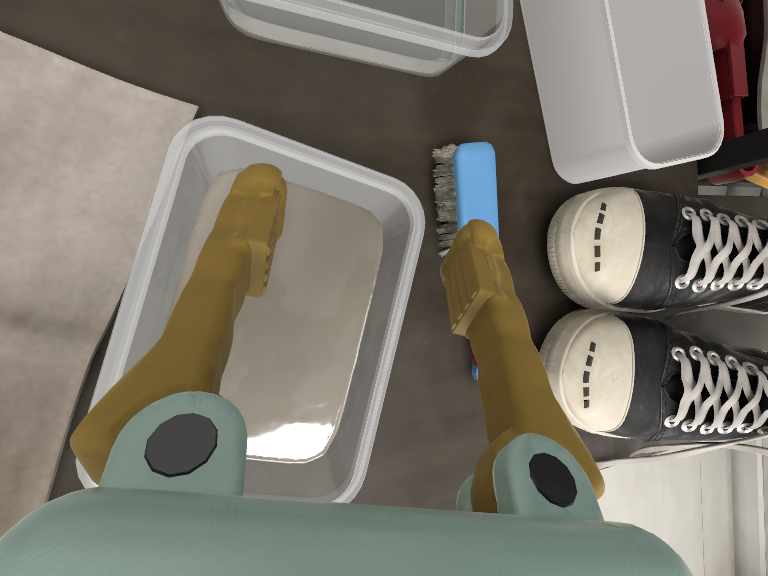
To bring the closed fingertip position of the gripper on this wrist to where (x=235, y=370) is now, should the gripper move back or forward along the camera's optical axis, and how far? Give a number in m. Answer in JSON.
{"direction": "forward", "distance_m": 0.055}

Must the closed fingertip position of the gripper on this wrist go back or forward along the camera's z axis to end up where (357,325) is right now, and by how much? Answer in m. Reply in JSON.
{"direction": "forward", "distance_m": 0.076}

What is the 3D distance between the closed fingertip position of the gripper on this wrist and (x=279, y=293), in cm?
8.6

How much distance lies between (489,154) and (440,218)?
0.051 metres

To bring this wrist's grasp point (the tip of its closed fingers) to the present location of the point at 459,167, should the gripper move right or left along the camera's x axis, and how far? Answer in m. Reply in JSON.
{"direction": "right", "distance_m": 0.053}

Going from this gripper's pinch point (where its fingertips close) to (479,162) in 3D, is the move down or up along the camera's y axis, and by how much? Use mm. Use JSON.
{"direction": "up", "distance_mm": 58}

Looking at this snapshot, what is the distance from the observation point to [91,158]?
189 mm

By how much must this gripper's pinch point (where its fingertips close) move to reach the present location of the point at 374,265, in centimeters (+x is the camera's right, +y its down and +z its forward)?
(-0.1, 0.9, 7.9)

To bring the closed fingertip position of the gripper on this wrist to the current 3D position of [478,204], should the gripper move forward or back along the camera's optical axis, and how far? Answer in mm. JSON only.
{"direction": "forward", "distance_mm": 94}

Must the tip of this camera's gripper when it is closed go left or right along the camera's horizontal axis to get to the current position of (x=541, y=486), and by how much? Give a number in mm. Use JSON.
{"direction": "right", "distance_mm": 33}

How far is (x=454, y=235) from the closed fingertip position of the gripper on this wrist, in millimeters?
119

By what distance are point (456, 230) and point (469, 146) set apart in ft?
0.175

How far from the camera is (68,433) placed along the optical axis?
0.189 meters

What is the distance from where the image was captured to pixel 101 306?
0.625ft

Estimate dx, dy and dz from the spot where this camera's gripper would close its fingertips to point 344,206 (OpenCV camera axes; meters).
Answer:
(-0.019, -0.026, 0.073)

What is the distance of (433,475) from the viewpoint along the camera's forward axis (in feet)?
0.835

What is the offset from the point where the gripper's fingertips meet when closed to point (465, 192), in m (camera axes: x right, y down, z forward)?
(0.057, -0.039, 0.090)

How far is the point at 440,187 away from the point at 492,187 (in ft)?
0.113

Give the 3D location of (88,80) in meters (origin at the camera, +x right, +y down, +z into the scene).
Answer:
(-0.160, -0.112, 0.188)

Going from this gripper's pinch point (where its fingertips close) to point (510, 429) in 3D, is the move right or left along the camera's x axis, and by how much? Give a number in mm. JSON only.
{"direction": "right", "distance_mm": 34}
